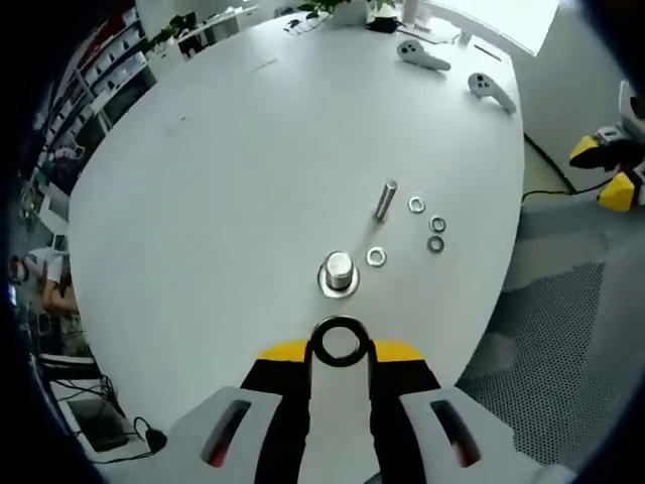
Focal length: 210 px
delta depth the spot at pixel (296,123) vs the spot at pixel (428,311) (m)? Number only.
0.077
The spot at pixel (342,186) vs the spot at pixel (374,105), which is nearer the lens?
spot at pixel (342,186)
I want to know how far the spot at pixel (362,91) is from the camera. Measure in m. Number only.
0.297
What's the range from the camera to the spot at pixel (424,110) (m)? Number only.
0.283
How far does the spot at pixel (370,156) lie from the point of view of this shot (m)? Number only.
0.247
